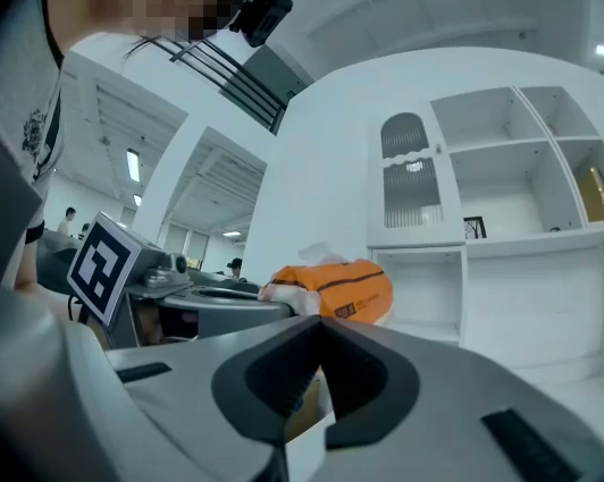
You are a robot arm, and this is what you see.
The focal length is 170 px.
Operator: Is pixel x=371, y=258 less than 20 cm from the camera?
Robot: No
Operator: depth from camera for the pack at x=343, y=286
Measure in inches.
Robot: About 6.1 in
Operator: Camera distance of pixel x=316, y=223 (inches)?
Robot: About 42.1 in
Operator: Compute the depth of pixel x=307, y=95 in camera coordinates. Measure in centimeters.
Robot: About 179.9 cm
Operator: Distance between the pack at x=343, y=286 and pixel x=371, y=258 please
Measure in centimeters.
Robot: About 40.9 cm
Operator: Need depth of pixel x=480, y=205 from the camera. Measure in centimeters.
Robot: About 45.7 cm
